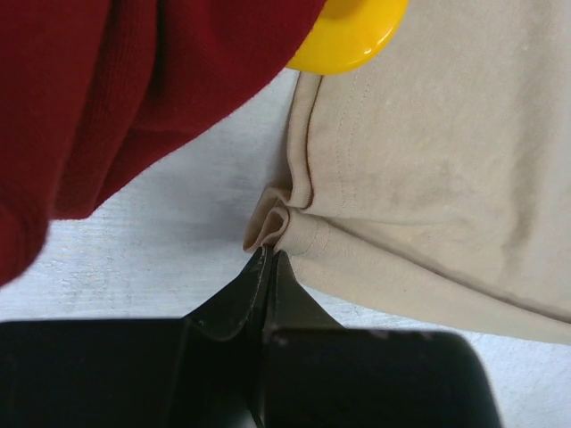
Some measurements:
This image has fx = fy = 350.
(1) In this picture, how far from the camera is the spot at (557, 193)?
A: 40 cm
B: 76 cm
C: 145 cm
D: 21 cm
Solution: D
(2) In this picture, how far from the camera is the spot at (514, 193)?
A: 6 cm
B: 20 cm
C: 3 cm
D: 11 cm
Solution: B
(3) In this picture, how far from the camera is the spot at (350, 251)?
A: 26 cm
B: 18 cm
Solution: B
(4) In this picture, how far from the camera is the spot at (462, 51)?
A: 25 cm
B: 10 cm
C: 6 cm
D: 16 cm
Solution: D
